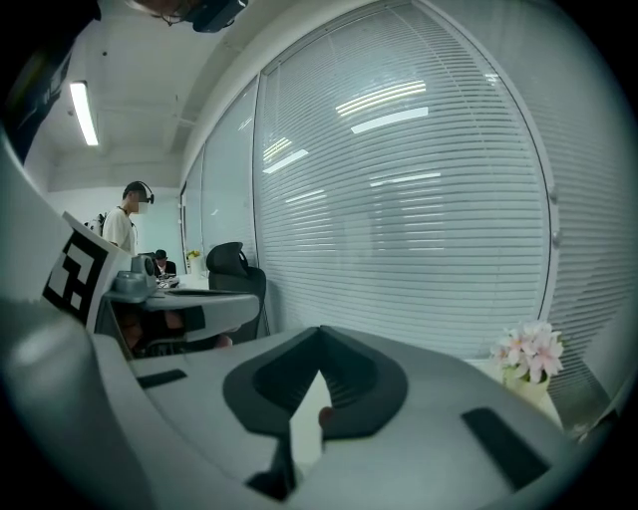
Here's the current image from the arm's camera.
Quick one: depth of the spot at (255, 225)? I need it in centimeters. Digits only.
71.8
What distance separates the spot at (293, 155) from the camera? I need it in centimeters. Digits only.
53.5
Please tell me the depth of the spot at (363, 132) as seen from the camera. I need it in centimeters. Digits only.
37.2
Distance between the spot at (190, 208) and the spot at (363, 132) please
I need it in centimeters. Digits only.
218.7
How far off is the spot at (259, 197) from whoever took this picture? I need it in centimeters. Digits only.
67.9
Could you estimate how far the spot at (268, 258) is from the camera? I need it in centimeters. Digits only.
69.9
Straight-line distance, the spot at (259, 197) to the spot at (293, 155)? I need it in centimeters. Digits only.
26.4
